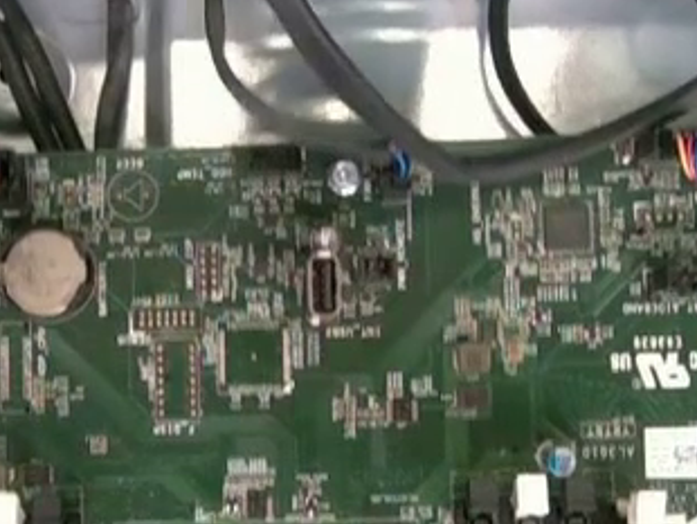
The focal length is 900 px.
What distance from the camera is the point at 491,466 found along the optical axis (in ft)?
0.685

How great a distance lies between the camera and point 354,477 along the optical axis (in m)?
0.206

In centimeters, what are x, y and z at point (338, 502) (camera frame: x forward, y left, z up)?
(20.5, 0.2, -5.6)

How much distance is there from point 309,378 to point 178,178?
5.7cm

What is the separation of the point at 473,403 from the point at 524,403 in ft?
0.039

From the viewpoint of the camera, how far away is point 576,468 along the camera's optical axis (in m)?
0.196

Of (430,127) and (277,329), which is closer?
(277,329)

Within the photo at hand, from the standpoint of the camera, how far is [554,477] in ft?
0.658

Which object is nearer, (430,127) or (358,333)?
(358,333)

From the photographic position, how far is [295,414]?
20.7 cm

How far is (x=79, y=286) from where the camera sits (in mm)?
202

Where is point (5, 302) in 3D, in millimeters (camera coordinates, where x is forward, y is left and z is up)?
(203, 81, -9)

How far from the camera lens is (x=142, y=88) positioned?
23.0cm

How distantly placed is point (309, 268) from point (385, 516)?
60mm

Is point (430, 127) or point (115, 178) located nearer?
point (115, 178)

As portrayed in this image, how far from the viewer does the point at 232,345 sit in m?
0.208

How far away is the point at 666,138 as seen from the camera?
0.685 ft

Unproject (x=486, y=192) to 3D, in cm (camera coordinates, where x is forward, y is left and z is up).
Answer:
(21.8, -3.2, 1.6)

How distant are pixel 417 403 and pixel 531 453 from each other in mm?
29

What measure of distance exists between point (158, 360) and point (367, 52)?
3.72 inches

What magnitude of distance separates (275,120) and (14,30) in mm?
70
